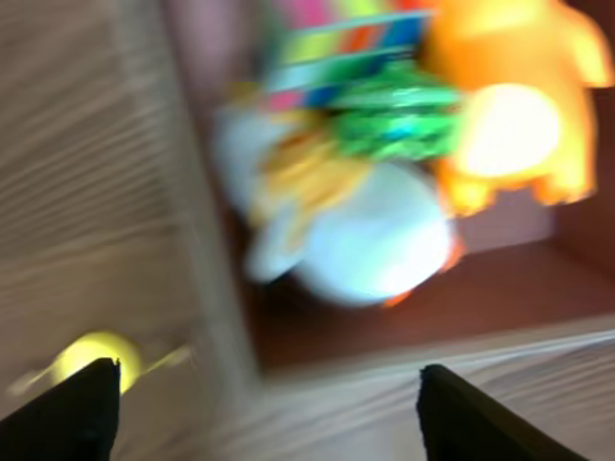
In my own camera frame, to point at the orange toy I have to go up.
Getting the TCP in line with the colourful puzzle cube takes 2.1cm to the right and 6.9cm up.
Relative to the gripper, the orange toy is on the right.
